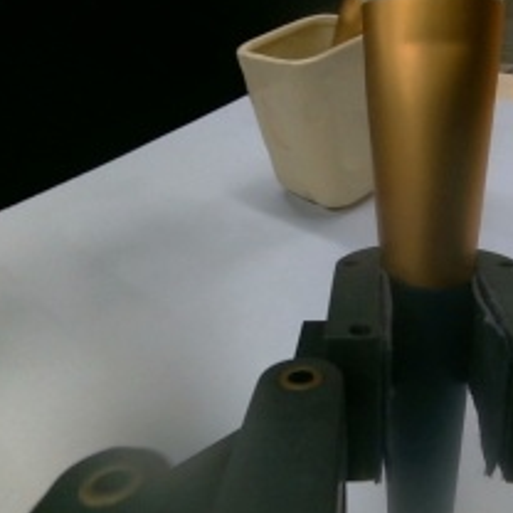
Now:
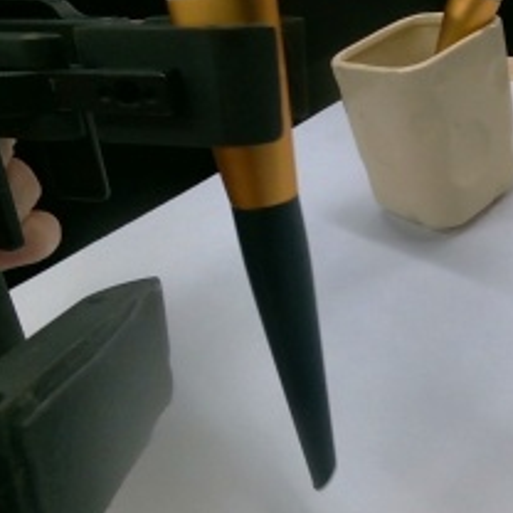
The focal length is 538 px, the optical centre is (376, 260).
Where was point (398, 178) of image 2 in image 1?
[293, 160]
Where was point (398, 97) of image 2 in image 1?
[290, 86]
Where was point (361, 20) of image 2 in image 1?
[289, 14]
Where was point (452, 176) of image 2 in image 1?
[340, 160]
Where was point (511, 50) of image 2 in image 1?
hidden
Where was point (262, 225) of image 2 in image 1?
moved
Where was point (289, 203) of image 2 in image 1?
moved
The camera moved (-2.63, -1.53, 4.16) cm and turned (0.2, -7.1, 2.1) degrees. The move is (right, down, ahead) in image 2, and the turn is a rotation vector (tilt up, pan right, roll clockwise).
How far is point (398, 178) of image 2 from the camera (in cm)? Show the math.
Same point in image 1: (293, 160)
Lens distortion: small
Without the rotation = (293, 160) rotated by (-0.2, 7.1, -2.1) degrees = (357, 165)
Shift in x = 357 - 398 = -41 px
Pixels from centre = 357 - 376 = -19 px
Depth = (focal length · move right - pixels from centre · move ahead) / shift = (538 · (-2.63) - (-19) · 4.16) / (-41) = (-1414.94 - (-79.04)) / (-41) = -1335.9 / (-41) = 32.6 cm
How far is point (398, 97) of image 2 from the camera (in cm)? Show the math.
Same point in image 1: (290, 86)
Lens distortion: small
Without the rotation = (290, 86) rotated by (-0.2, 7.1, -2.1) degrees = (351, 92)
Shift in x = 351 - 398 = -47 px
Pixels from centre = 351 - 376 = -25 px
Depth = (focal length · move right - pixels from centre · move ahead) / shift = (538 · (-2.63) - (-25) · 4.16) / (-47) = (-1414.94 - (-104)) / (-47) = -1310.94 / (-47) = 27.9 cm
